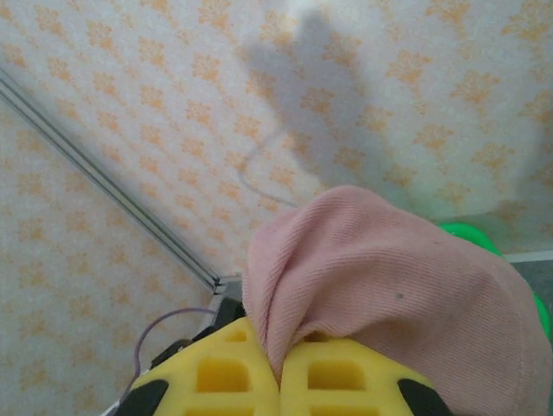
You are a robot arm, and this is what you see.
Pixel (88, 206) is further than pixel (178, 126) by how much?
Answer:
150 mm
the depth at pixel (310, 239)?
Answer:
85 mm
So how far away from us is pixel (61, 335) in this picture?
Answer:
761 mm
Estimate how far from the lens pixel (3, 343) is.
Answer:
678 mm
Pixel (88, 206) from pixel (457, 48), distance?
Answer:
802 mm
How far is pixel (420, 351) from where the picture was taken?
Answer:
93 mm
